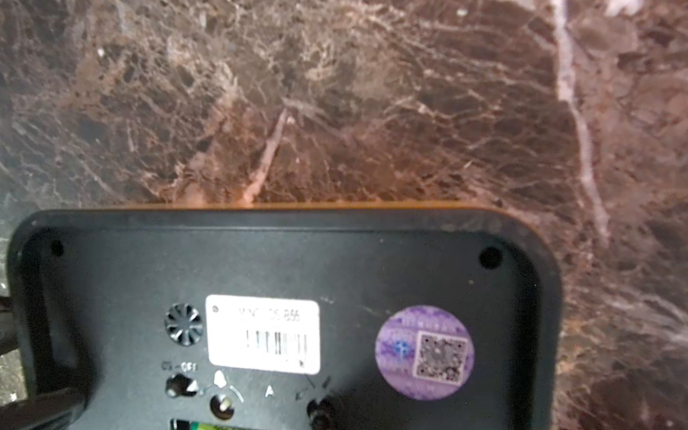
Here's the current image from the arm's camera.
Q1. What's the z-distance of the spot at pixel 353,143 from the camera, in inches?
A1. About 4.8 in

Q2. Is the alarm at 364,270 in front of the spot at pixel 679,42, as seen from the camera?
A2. Yep

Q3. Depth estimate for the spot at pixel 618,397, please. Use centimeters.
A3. About 11.8 cm

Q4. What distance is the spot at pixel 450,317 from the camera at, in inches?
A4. About 3.3 in

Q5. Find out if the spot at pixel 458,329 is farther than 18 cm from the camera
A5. Nope

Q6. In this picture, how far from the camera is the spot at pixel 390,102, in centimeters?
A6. About 11.9 cm

